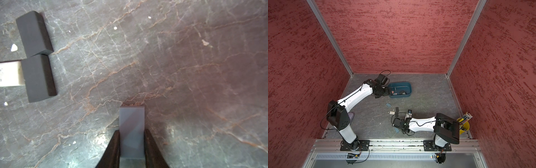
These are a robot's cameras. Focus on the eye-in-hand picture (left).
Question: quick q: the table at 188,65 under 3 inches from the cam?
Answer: no

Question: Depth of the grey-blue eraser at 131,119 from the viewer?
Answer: about 3.6 inches

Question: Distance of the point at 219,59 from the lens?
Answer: about 3.7 inches

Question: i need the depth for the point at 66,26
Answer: about 4.3 inches

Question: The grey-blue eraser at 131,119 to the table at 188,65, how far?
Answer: about 3.0 inches

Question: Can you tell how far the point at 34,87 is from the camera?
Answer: about 3.9 inches

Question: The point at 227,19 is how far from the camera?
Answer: about 3.7 inches

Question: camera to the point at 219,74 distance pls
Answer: about 3.7 inches

